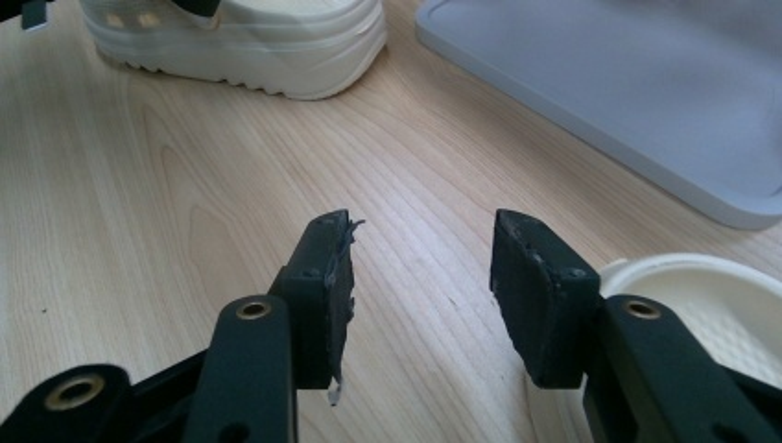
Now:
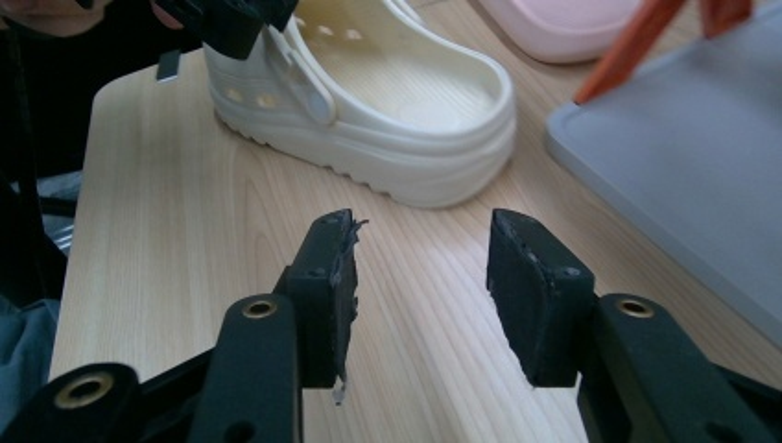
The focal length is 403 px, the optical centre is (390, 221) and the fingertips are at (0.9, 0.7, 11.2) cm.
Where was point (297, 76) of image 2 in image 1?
out of view
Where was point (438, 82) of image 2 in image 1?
out of view
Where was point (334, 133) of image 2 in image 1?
[221, 37]
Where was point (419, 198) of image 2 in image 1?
[310, 89]
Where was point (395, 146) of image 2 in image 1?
[280, 36]
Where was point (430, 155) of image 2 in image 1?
[313, 39]
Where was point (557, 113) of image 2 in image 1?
[422, 7]
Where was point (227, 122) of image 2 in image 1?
[113, 56]
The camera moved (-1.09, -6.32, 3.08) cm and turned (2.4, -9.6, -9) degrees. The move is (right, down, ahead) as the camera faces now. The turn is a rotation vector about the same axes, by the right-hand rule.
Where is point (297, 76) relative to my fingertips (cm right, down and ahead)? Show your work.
Match in image 1: out of view, so can't triangulate
Depth ~ 22.3 cm
Right of the camera = (x - centre x) * depth / focal length = (297 - 390) * 22.3 / 403 = -5.1 cm
Down from the camera = (y - centre y) * depth / focal length = (76 - 221) * 22.3 / 403 = -8.0 cm
Offset = (right, down, depth) - fingertips = (-5.1, -8.0, 22.3) - (0.9, 0.7, 11.2) = (-6.0, -8.7, 11.1) cm
Is that point where the fingertips would close? no
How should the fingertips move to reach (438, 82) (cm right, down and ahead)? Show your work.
Match in image 1: out of view, so can't triangulate
Depth ~ 24.7 cm
Right of the camera = (x - centre x) * depth / focal length = (438 - 390) * 24.7 / 403 = 2.9 cm
Down from the camera = (y - centre y) * depth / focal length = (82 - 221) * 24.7 / 403 = -8.5 cm
Offset = (right, down, depth) - fingertips = (2.9, -8.5, 24.7) - (0.9, 0.7, 11.2) = (2.0, -9.2, 13.5) cm
Is that point where the fingertips would close? no
